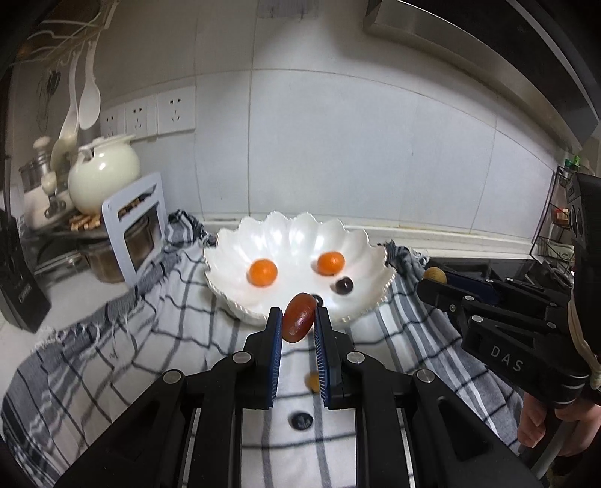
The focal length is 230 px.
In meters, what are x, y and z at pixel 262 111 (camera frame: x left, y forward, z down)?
(0.065, 0.362, -0.264)

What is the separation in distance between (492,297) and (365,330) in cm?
20.2

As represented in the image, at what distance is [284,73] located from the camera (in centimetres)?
32.2

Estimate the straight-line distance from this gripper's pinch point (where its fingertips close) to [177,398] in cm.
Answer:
8.7

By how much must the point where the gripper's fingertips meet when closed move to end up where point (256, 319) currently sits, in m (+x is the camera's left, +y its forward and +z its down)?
(0.045, 0.115, 0.037)

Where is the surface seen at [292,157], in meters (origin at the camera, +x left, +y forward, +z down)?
(0.009, 0.416, -0.188)

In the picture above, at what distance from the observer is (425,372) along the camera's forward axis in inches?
2.41

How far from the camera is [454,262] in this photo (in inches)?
17.86

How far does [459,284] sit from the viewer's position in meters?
0.149

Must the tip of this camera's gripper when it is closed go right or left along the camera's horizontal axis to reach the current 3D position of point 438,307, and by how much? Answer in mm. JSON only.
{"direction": "right", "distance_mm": 100}

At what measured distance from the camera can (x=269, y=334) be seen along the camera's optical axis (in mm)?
93

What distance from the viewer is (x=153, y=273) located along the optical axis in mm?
338

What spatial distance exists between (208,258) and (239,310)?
116 millimetres

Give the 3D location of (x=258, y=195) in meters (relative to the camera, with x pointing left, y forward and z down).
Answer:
(0.079, 0.455, -0.122)

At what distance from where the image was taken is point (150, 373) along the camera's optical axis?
0.701ft

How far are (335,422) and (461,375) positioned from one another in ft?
0.567

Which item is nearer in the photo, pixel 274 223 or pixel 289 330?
pixel 289 330

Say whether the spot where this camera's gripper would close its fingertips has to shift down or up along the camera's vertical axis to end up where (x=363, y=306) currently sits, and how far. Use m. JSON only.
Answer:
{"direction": "down", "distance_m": 0.037}

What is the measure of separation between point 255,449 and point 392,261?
0.388 m

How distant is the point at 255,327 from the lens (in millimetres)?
300

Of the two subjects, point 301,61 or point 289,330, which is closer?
point 289,330

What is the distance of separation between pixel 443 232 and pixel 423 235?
7.2 cm

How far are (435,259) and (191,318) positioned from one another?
0.506 m

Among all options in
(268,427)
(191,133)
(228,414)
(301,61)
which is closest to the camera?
(228,414)

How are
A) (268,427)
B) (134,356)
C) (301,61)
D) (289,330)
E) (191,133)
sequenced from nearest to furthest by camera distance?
(289,330)
(268,427)
(134,356)
(301,61)
(191,133)

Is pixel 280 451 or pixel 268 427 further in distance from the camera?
pixel 268 427

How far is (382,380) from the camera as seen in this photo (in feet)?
0.201
